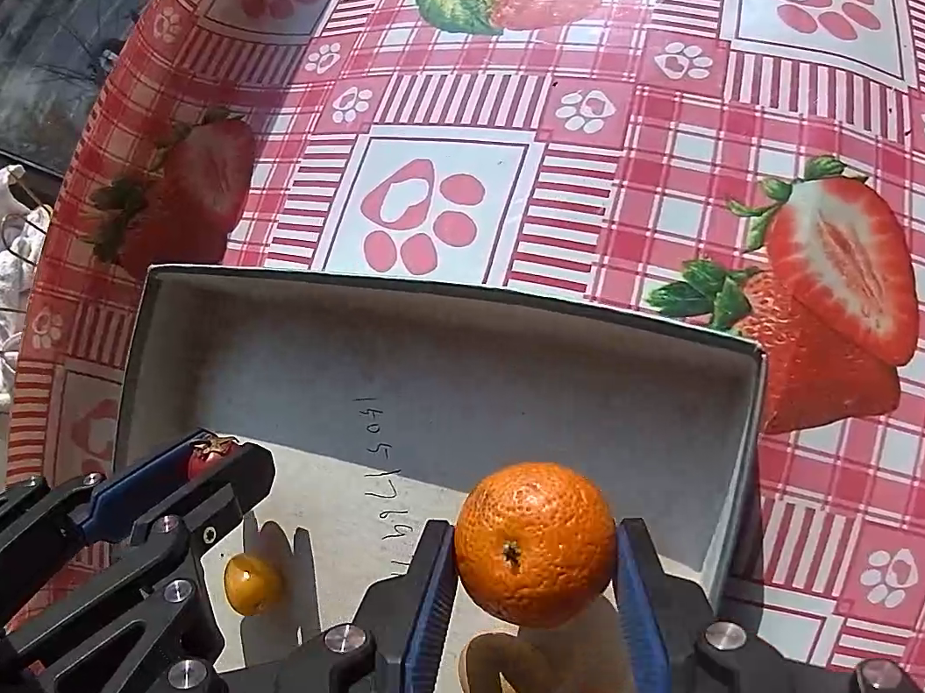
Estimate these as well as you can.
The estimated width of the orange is 3 cm.
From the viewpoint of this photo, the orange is 11 cm away.
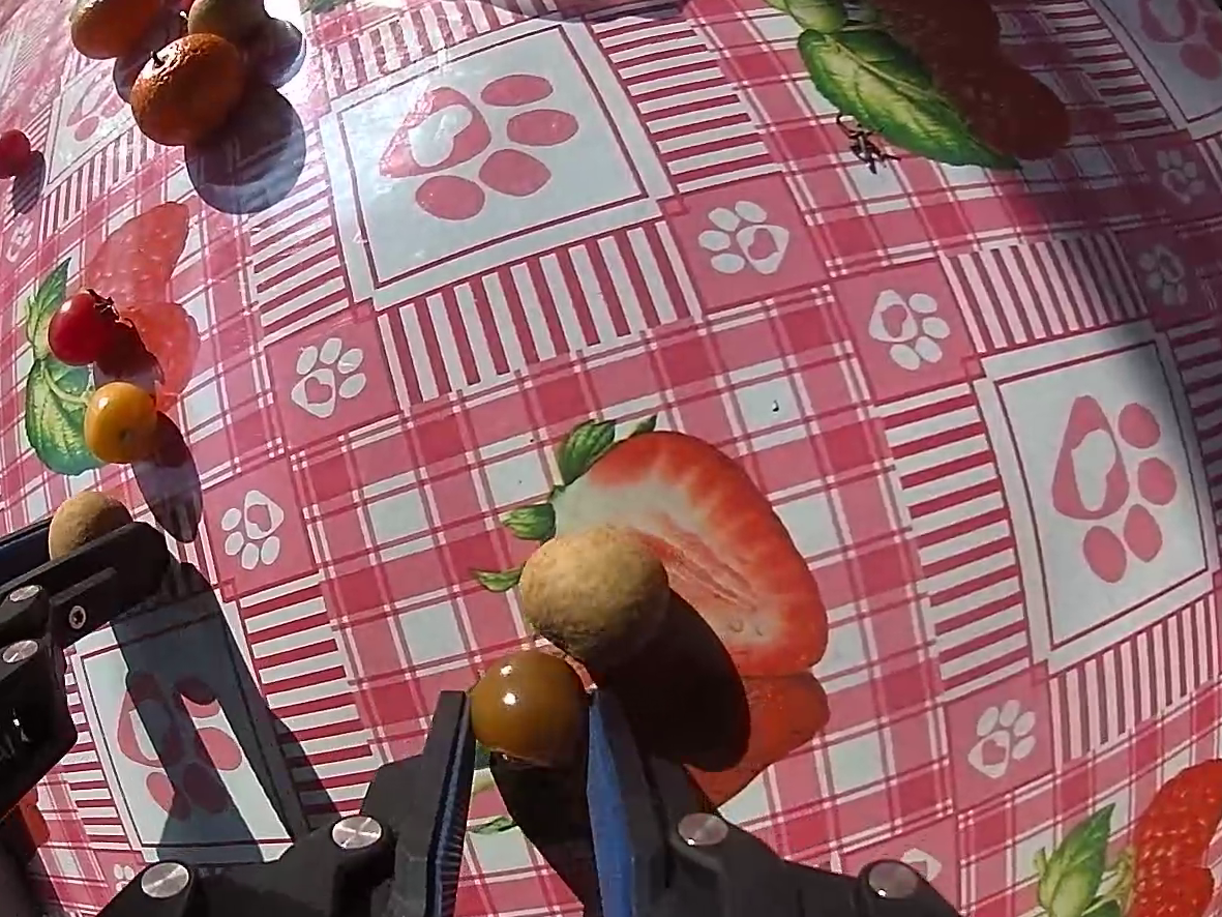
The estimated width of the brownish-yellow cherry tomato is 2 cm.
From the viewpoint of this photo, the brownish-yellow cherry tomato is 11 cm away.
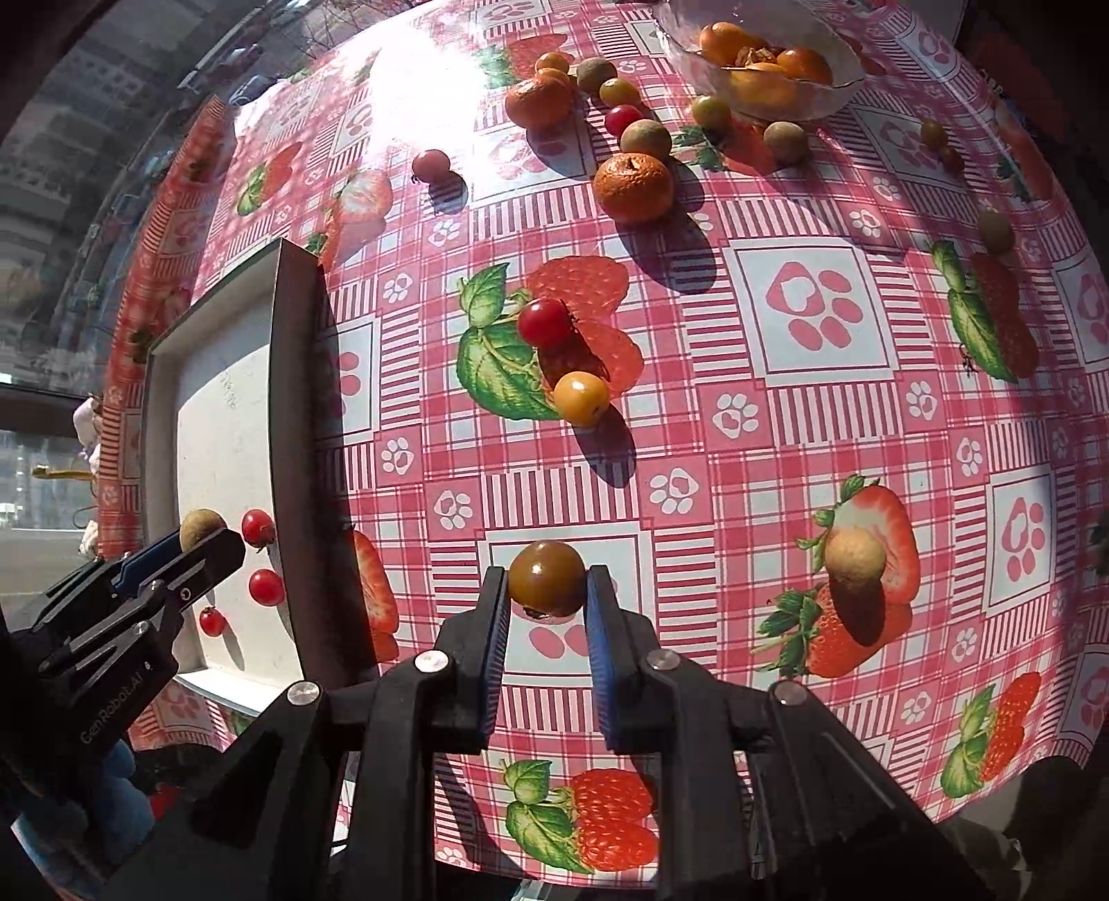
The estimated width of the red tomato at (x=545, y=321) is 2 cm.
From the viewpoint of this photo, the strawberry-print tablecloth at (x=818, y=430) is 15 cm away.
